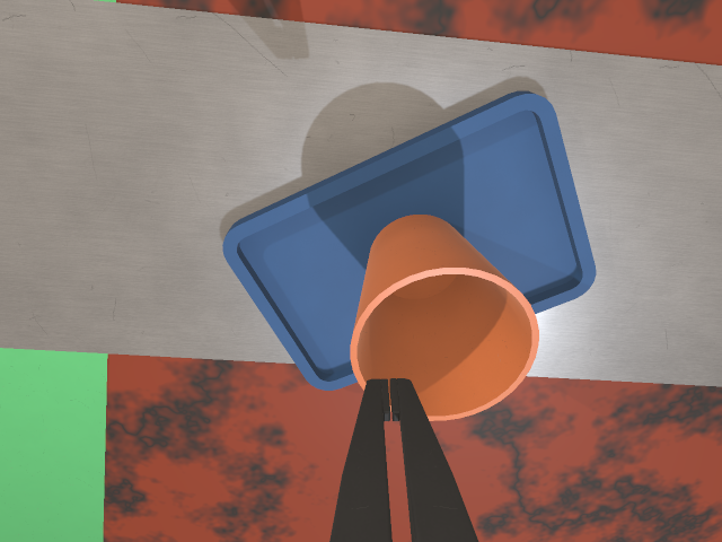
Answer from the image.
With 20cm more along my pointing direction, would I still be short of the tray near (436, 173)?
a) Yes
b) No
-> b)
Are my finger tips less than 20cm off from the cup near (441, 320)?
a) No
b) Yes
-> b)
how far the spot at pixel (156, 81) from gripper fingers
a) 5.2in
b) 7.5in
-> b)
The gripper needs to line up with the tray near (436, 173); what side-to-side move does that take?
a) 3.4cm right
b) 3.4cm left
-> a)
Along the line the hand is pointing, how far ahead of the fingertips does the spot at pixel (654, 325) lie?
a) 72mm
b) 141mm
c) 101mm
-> b)
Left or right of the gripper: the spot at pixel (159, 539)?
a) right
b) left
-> b)
